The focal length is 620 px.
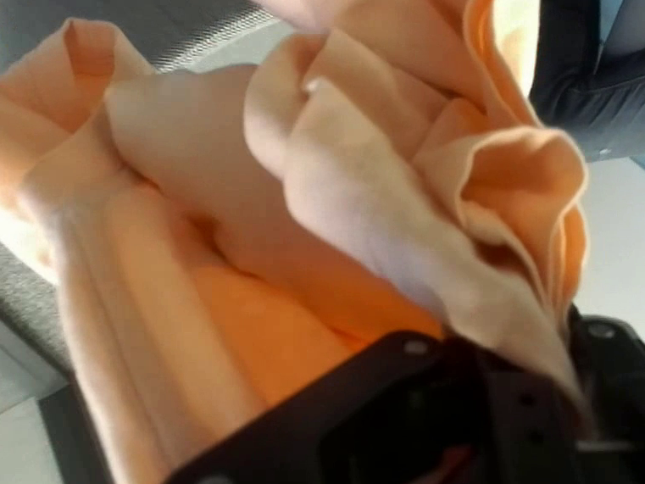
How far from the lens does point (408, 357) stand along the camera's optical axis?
11.6 cm

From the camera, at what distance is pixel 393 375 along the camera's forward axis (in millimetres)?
112

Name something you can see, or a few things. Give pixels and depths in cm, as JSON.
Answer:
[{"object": "shirt", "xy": [384, 199], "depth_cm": 13.3}]

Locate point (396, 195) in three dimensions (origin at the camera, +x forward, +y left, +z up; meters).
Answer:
(0.133, -0.016, 0.010)

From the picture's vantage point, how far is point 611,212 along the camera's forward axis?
182.5 centimetres

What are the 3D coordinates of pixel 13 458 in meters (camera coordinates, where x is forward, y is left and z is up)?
(1.667, 0.750, -0.532)

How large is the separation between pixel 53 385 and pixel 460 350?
5.941 ft

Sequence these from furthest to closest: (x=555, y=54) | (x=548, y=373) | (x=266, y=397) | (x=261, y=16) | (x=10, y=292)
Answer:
(x=10, y=292), (x=555, y=54), (x=261, y=16), (x=266, y=397), (x=548, y=373)

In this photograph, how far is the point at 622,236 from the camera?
177.4cm

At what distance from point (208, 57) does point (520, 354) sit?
381 millimetres

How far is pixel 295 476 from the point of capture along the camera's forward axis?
0.09m

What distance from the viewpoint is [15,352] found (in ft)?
5.26

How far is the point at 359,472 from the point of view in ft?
0.36

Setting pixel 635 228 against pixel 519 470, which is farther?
pixel 635 228

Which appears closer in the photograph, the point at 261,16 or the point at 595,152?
the point at 261,16

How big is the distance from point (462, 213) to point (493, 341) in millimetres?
28

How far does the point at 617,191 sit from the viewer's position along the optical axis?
6.078ft

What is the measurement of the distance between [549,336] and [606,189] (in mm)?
1953
